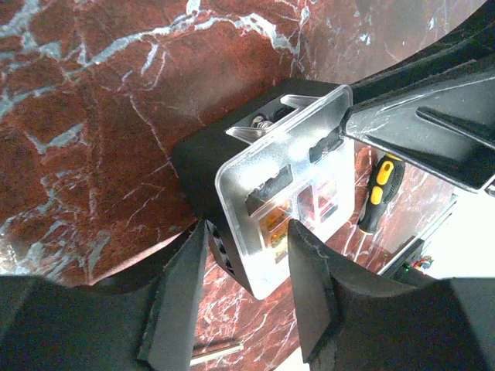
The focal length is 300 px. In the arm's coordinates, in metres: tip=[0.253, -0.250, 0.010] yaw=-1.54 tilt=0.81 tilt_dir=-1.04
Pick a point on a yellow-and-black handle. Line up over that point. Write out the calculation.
Yellow-and-black handle: at (387, 174)
Spot straight below the gripper: (235, 222)
Offset right in the picture: about 0.178 m
Offset up in the picture: about -0.036 m (measured in the arm's xy plane; from this camera angle, the point appears above the landing spot)
Picture right, in the arm's axes = (cos(yaw), sin(yaw)) = (cos(-1.54), sin(-1.54)) = (0.031, -1.000)
Picture up, in the arm's axes = (-sin(yaw), cos(yaw)) = (1.000, 0.031)
Move = offset right * picture right + offset up * picture up = 0.178 * (0.031, -1.000) + (-0.036) * (1.000, 0.031) = (-0.030, -0.179) m
Goal = tip + move = (0.253, -0.250) + (-0.030, -0.179) = (0.223, -0.429) m
Distance to move = sqrt((-0.030)^2 + (-0.179)^2) = 0.181 m
Lined up already (within 0.02 m)? 0.181 >= 0.02, so no
